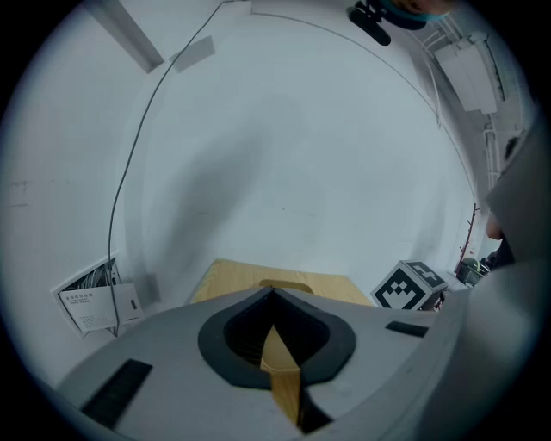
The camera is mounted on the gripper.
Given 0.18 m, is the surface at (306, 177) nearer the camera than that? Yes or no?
No.
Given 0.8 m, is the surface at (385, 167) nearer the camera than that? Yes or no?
Yes.
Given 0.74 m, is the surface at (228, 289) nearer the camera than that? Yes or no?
Yes.
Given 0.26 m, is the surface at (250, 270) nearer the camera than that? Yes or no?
No.
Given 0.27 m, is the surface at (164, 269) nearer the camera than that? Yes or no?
No.
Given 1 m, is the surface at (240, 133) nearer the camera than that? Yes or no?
Yes.
